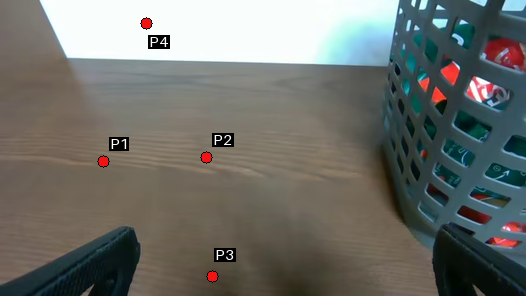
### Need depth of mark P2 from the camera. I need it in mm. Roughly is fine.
Roughly 357 millimeters

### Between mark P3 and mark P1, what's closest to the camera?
Mark P3

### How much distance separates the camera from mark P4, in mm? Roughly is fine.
Roughly 576 millimeters

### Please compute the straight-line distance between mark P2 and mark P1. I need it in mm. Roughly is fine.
Roughly 138 millimeters

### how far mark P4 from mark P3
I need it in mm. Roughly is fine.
Roughly 556 millimeters

